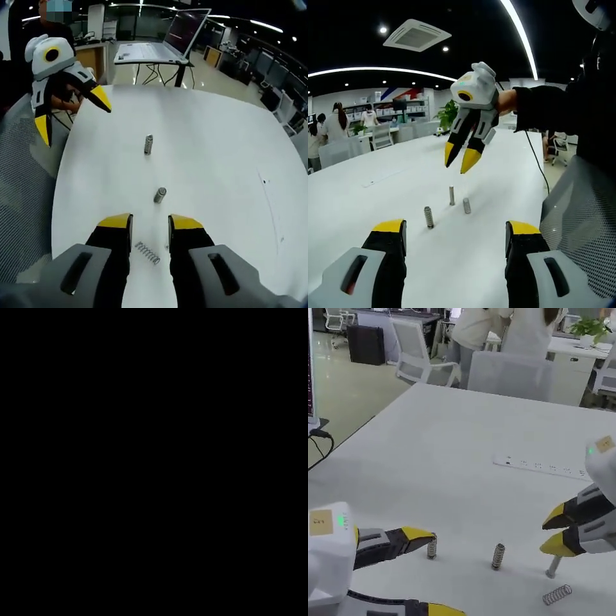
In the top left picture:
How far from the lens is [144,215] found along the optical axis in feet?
0.793

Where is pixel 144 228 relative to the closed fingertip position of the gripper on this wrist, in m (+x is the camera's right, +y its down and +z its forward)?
(-0.015, 0.076, 0.103)

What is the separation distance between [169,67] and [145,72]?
0.937m

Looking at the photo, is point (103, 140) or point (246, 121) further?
point (246, 121)

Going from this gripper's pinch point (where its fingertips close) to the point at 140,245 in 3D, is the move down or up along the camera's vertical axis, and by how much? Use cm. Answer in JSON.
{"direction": "down", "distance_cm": 10.3}

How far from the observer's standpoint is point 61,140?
307 millimetres

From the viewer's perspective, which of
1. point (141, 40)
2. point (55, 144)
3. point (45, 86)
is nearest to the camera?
point (45, 86)

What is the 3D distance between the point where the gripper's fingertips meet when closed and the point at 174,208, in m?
0.149

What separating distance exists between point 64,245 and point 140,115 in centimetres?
39.8

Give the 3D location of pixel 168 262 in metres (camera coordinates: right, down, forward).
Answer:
(0.031, 0.200, 0.192)

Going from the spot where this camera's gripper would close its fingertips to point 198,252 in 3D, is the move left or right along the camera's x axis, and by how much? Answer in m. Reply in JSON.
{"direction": "right", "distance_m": 0.025}

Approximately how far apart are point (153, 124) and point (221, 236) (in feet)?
1.136

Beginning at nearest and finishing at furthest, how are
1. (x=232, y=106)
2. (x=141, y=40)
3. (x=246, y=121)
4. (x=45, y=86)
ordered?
(x=45, y=86) < (x=246, y=121) < (x=232, y=106) < (x=141, y=40)

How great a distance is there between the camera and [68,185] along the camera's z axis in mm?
249

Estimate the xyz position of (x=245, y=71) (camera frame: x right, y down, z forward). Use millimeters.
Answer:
(3260, -2952, 3328)

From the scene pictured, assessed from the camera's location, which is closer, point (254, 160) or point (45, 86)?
point (45, 86)

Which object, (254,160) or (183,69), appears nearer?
(254,160)

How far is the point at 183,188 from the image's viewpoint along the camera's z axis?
286 millimetres

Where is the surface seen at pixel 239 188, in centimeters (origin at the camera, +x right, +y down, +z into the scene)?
(23.1, 9.2, 30.4)

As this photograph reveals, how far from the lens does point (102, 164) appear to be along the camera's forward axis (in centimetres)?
29.3

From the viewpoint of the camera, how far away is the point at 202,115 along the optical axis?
46.2cm

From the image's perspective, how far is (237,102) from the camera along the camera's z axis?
2.010ft

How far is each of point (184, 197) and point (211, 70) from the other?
4.682m

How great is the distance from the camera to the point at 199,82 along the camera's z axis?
2592 millimetres

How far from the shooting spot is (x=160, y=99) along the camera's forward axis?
48.0 centimetres

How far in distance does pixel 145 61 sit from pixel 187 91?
243 mm

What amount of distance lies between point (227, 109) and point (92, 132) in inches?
21.99
